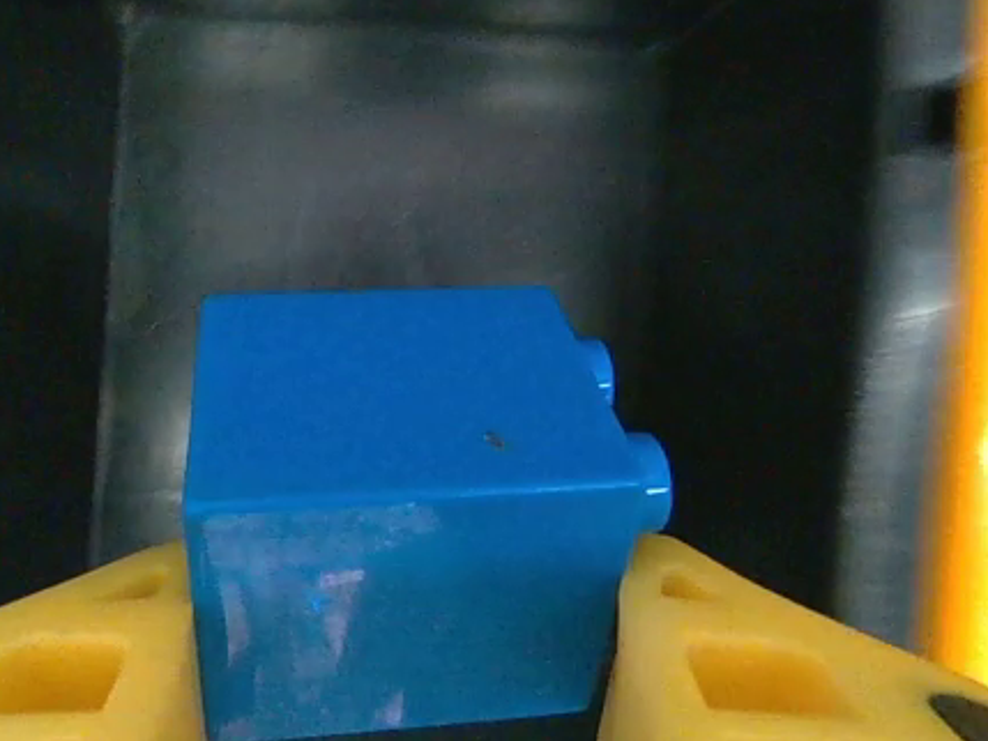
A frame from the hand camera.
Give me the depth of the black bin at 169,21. I'd say 16.7 cm.
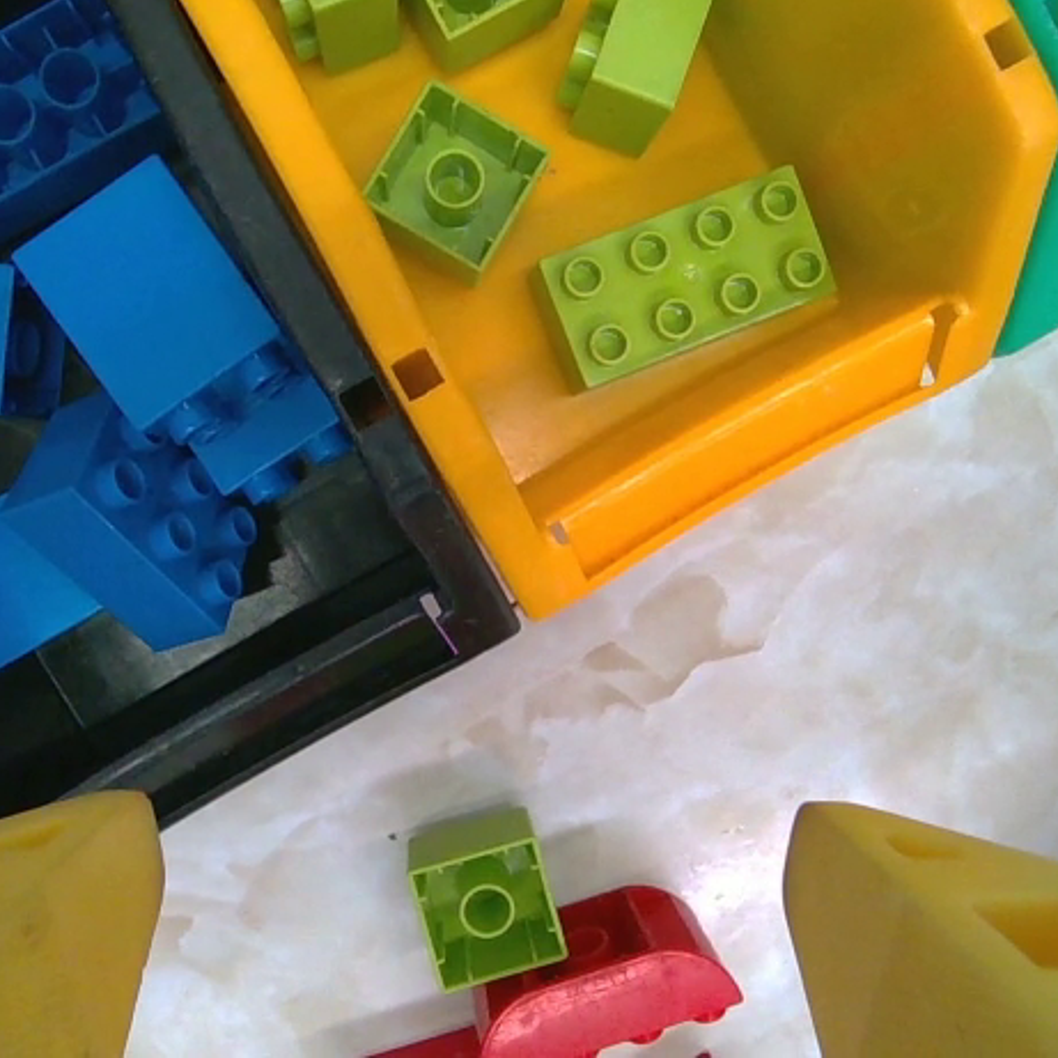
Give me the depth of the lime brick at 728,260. I'd say 20.6 cm.
